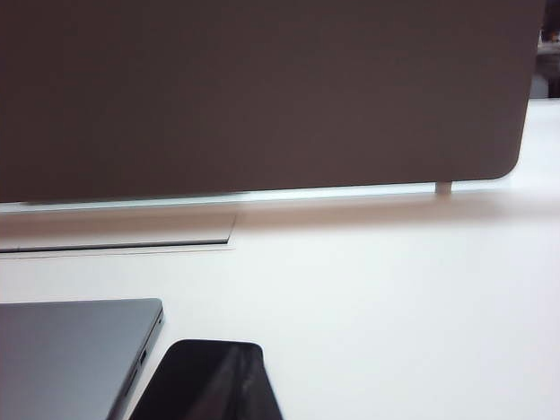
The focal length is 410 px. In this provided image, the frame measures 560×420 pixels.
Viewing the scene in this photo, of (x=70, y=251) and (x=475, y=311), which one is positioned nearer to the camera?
(x=475, y=311)

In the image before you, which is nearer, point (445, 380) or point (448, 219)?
point (445, 380)

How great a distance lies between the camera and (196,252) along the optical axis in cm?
51.4

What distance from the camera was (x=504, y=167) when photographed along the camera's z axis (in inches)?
23.80

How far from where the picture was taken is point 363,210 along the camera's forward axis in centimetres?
60.3

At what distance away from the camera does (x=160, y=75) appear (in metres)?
0.556

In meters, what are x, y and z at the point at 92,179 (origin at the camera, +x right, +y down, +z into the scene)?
(-0.288, -0.048, 0.635)

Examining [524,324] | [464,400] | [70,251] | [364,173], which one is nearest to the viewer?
[464,400]

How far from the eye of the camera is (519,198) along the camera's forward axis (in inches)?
23.91

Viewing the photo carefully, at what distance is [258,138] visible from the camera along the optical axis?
594 mm

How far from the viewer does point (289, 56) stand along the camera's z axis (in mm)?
537

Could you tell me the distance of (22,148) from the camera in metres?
0.614

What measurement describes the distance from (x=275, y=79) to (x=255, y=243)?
223 mm

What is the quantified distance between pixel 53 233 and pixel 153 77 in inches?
10.54

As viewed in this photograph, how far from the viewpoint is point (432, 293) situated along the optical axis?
1.337 ft

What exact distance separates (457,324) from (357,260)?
0.447 ft

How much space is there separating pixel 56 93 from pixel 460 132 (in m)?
0.571

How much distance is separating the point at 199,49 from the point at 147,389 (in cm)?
41.4

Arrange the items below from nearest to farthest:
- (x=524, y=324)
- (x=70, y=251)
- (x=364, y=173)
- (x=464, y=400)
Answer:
(x=464, y=400) → (x=524, y=324) → (x=70, y=251) → (x=364, y=173)

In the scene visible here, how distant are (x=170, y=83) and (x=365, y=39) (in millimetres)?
267

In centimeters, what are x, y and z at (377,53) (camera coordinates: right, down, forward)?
(12.7, -20.4, 53.1)

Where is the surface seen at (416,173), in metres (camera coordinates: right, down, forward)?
(0.206, -0.055, 0.613)

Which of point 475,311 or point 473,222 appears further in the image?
point 473,222
